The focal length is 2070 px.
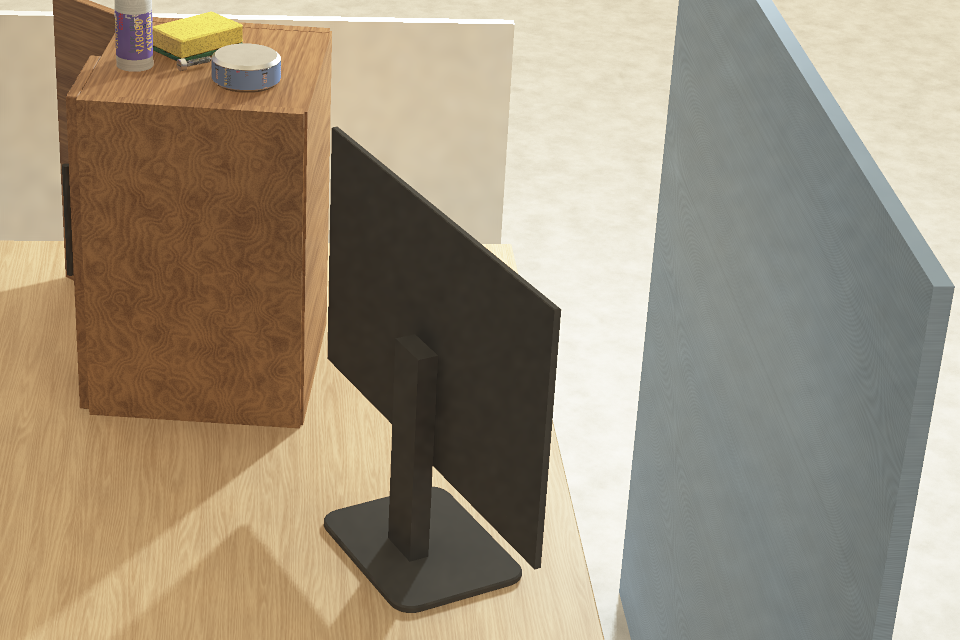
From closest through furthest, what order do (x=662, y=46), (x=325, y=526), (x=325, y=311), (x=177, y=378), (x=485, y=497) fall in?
(x=485, y=497)
(x=325, y=526)
(x=177, y=378)
(x=325, y=311)
(x=662, y=46)

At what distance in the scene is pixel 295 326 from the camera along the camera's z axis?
2.619 m

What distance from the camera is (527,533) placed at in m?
2.199

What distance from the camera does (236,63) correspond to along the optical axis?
252.4 centimetres

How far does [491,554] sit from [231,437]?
0.419 meters

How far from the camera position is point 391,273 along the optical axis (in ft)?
7.779

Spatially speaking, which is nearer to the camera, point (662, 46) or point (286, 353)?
point (286, 353)

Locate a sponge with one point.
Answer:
[196, 36]

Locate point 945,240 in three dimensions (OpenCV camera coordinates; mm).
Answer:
(1100, -188, 4886)

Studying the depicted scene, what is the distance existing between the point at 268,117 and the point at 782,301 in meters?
0.652

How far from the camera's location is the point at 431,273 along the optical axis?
2.281m

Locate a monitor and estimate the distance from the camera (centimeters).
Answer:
(438,388), 232.1 centimeters

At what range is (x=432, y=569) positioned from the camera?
2.406 m

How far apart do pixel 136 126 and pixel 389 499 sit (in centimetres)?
54.6

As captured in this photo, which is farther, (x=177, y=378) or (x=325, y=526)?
(x=177, y=378)

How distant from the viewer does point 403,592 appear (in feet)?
7.752

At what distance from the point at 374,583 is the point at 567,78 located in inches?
136.47

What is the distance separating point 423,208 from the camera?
7.438 ft

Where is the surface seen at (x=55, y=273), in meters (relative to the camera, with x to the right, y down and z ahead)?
(-0.624, -0.068, 3.041)
